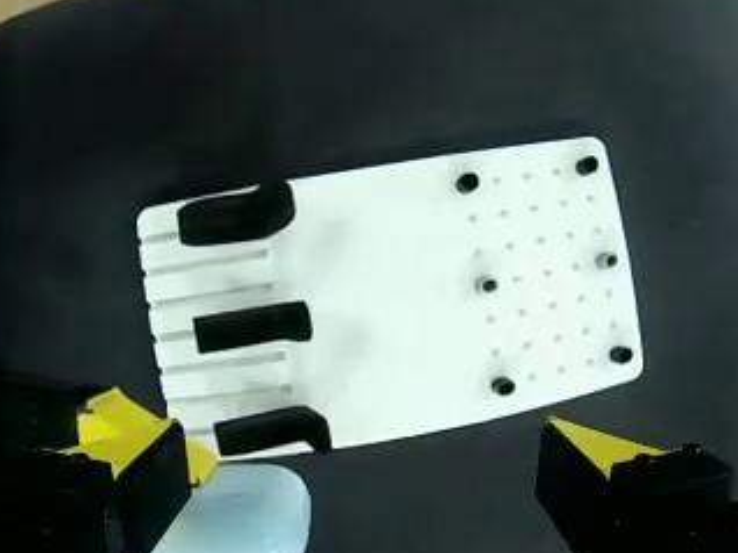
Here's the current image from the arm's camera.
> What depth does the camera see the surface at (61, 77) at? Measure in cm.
28.7 cm
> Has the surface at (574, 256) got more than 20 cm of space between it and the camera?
Yes
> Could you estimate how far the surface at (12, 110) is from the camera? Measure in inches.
11.2 in
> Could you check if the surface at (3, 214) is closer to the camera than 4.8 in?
No
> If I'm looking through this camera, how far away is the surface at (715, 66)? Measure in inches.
11.6 in
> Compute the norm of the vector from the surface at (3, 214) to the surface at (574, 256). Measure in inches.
15.4 in
